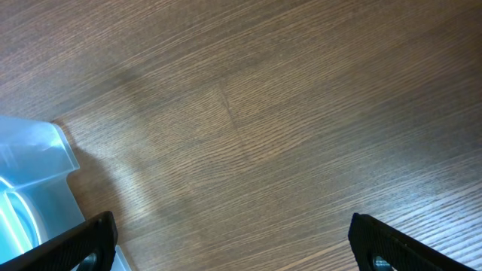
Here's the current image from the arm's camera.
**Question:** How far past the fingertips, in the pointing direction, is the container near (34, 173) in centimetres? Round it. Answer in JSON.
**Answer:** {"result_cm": 13}

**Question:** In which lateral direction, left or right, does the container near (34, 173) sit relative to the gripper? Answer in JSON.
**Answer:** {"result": "left"}

